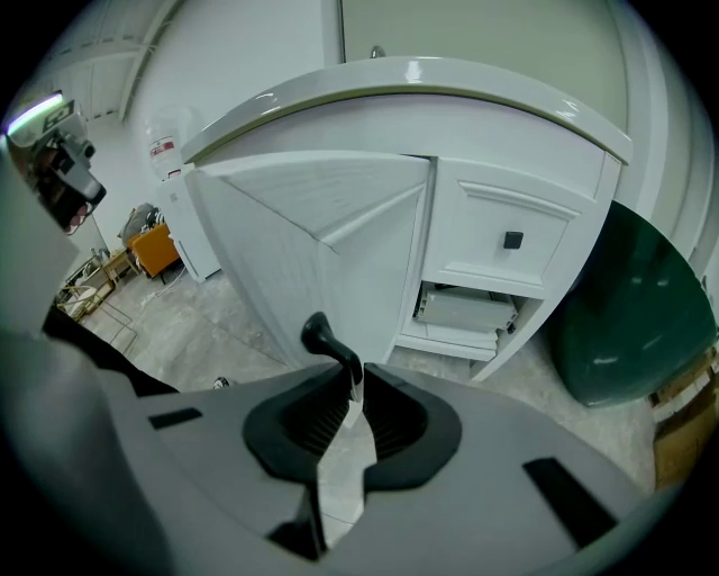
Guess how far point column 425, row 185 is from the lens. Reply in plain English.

The camera is 22.8cm from point column 425, row 185.

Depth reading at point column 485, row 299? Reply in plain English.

I'd say 35.6cm.

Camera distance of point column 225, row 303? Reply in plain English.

93.0cm, roughly.

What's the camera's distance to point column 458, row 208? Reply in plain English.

Roughly 22.9cm from the viewpoint.

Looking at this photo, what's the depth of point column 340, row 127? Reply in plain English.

Roughly 21.2cm.

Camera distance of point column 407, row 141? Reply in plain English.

Point column 407, row 141 sits about 20.1cm away.

